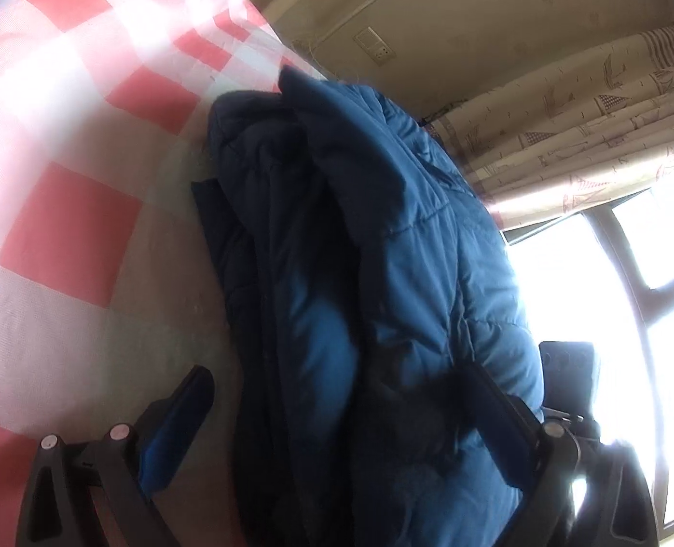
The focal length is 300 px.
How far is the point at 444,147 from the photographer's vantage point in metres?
0.982

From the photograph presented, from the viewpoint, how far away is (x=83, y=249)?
9.4cm

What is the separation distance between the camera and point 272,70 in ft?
0.989

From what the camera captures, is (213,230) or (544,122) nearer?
(213,230)

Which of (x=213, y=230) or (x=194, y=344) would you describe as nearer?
(x=194, y=344)

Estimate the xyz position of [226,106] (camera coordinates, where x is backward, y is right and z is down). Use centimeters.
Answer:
(-14.4, -6.3, -9.7)

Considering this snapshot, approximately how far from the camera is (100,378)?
81mm

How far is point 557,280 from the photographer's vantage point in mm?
942

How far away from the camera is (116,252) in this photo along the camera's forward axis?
107mm

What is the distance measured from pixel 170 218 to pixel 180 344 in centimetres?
6.6

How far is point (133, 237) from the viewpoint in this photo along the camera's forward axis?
0.116 metres

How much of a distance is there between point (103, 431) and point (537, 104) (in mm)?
1315

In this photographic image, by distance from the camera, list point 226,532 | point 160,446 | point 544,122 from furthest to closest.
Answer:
1. point 544,122
2. point 226,532
3. point 160,446

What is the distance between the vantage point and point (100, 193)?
108 mm

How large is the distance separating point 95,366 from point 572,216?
1.450 m

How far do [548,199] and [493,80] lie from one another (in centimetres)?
77.0

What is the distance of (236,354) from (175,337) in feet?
0.100

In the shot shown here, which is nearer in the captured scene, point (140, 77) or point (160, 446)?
point (160, 446)

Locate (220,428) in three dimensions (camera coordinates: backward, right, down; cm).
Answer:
(-11.0, -5.1, 6.7)

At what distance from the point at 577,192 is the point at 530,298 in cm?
53.8

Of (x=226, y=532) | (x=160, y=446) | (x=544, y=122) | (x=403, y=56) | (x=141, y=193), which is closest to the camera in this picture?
(x=160, y=446)

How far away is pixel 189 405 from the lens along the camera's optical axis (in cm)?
8.6

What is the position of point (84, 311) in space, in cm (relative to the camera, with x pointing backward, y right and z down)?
(-8.6, -10.0, 1.4)
